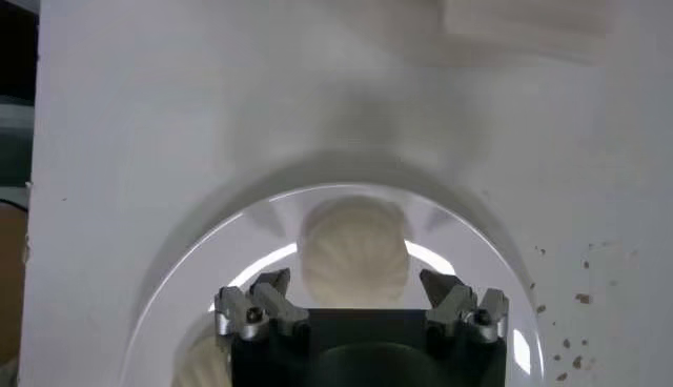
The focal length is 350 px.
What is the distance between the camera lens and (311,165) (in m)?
0.268

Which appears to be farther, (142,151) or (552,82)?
(552,82)

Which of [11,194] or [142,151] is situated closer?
[142,151]

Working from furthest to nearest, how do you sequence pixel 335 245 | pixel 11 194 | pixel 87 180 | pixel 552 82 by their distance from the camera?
pixel 11 194, pixel 552 82, pixel 87 180, pixel 335 245

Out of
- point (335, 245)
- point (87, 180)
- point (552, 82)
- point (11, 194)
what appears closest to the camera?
point (335, 245)

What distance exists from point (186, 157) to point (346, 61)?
0.468 feet

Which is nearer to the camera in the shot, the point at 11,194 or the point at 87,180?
the point at 87,180

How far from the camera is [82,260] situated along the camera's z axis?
0.249 m

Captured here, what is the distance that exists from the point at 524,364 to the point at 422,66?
0.839 feet

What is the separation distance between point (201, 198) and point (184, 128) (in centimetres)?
5.3

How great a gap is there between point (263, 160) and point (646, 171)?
33.4 cm

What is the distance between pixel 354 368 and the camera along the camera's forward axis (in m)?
0.126

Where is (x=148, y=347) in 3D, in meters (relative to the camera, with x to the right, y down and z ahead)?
(-0.131, 0.104, 0.234)

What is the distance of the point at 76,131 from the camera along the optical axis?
0.810 ft

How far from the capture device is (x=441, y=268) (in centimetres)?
27.1

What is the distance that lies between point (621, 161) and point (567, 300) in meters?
0.131

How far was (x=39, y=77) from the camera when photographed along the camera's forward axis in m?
0.244

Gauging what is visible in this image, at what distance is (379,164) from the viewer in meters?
0.275

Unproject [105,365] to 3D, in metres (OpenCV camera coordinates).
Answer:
(-0.174, 0.126, 0.252)

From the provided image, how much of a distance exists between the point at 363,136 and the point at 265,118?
7.7cm

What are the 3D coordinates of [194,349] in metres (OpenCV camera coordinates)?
(-0.102, 0.108, 0.238)

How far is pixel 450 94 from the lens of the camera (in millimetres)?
281

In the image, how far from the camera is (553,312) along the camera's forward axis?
29.7 cm
